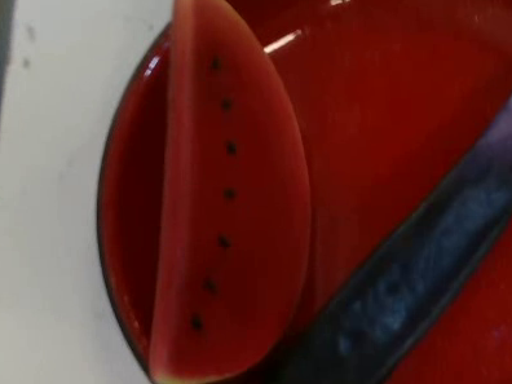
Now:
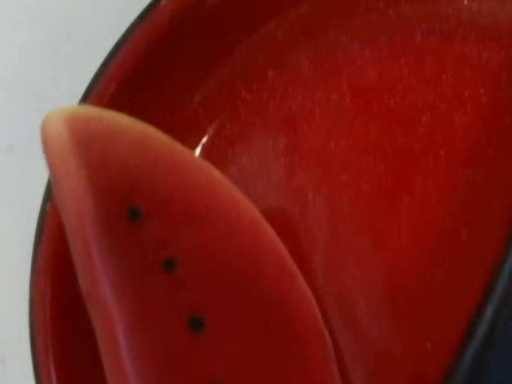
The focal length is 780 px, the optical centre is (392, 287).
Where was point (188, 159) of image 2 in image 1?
[258, 50]
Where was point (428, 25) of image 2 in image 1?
[446, 25]
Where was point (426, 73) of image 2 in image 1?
[435, 56]
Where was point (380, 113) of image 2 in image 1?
[395, 73]
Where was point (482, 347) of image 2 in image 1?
[410, 228]
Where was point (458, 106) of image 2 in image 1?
[449, 85]
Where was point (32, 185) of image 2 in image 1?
[135, 49]
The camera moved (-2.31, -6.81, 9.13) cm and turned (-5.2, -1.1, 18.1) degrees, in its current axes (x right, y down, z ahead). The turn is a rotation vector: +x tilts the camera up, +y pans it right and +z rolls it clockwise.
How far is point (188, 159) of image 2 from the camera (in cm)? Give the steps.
Same point in image 1: (258, 50)
Lens distortion: small
Corrected for the turn = (258, 50) rotated by (5.2, 1.1, -18.1) degrees = (190, 26)
Parallax in y = 26 - 159 = -133 px
Pixels from centre = 26 - 287 = -261 px
Depth = (focal length · move down - pixels from centre · move ahead) / parallax = (780 · (-6.81) - (-261) · 9.13) / (-133) = (-5311.8 - (-2382.93)) / (-133) = -2928.87 / (-133) = 22.0 cm
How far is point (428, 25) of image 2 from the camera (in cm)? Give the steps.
Same point in image 1: (446, 25)
Lens distortion: small
Corrected for the turn = (446, 25) rotated by (5.2, 1.1, -18.1) degrees = (364, -62)
Parallax in y = -62 - 25 = -87 px
Pixels from centre = -62 - 287 = -349 px
Depth = (focal length · move down - pixels from centre · move ahead) / parallax = (780 · (-6.81) - (-349) · 9.13) / (-87) = (-5311.8 - (-3186.37)) / (-87) = -2125.43 / (-87) = 24.4 cm
